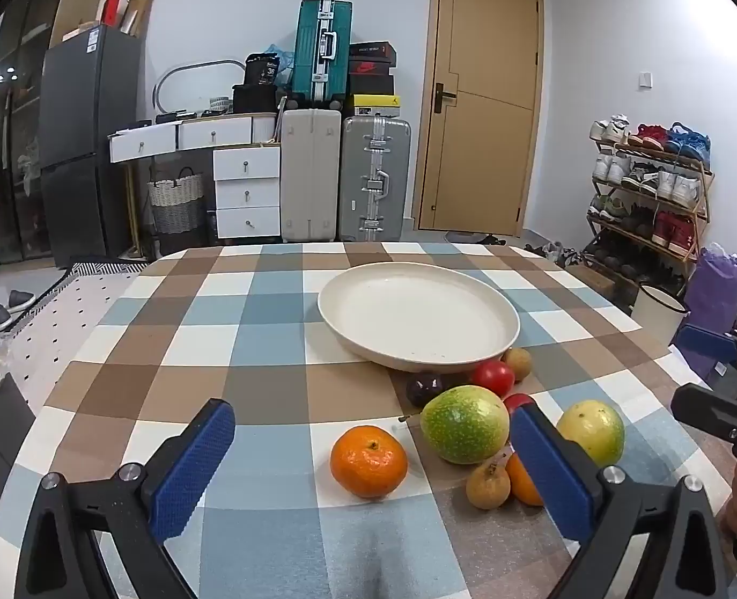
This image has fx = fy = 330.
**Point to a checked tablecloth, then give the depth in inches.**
252,345, 11.8 inches

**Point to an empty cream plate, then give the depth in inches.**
418,313, 14.5 inches

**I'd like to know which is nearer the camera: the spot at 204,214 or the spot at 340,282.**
spot at 340,282

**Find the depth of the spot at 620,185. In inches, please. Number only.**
49.8

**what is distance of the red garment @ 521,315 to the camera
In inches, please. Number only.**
not in this picture

